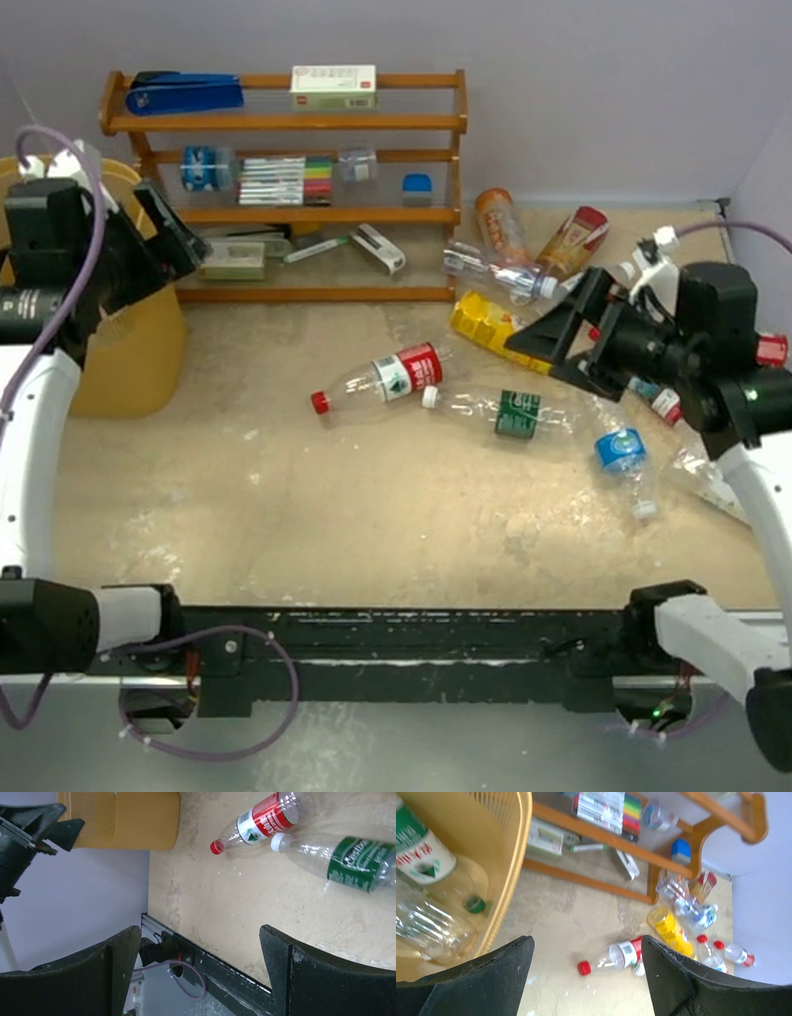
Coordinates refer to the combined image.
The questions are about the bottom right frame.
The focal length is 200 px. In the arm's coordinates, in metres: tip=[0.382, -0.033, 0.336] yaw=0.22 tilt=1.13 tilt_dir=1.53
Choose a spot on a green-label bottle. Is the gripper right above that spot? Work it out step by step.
Green-label bottle: at (419, 848)
Going straight down, the gripper lands at: (517, 946)
Error right in the image ≈ -0.149 m
Error up in the image ≈ 0.116 m
Image right, in the arm's axes = (cos(yaw), sin(yaw)) = (cos(0.22), sin(0.22)) = (0.976, 0.218)
Image up, in the arm's axes = (-sin(yaw), cos(yaw)) = (-0.218, 0.976)
Move = error right × image right + error up × image up = -0.149 × (0.976, 0.218) + 0.116 × (-0.218, 0.976) = (-0.171, 0.081) m
Goal = tip + move = (0.382, -0.033) + (-0.171, 0.081) = (0.211, 0.048) m
Distance to move = √((-0.171)² + 0.081²) = 0.189 m
Lined up (within 0.02 m)? 0.189 ≥ 0.02, so no
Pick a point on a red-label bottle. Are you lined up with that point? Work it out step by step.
Red-label bottle: at (615, 955)
Going straight down, the gripper lands at: (517, 946)
Error right in the image ≈ 0.218 m
Error up in the image ≈ -0.019 m
Image right, in the arm's axes = (cos(yaw), sin(yaw)) = (cos(0.22), sin(0.22)) = (0.976, 0.218)
Image up, in the arm's axes = (-sin(yaw), cos(yaw)) = (-0.218, 0.976)
Move = error right × image right + error up × image up = 0.218 × (0.976, 0.218) + (-0.019) × (-0.218, 0.976) = (0.217, 0.029) m
Goal = tip + move = (0.382, -0.033) + (0.217, 0.029) = (0.599, -0.004) m
Distance to move = √(0.217² + 0.029²) = 0.219 m
Lined up (within 0.02 m)? 0.219 ≥ 0.02, so no
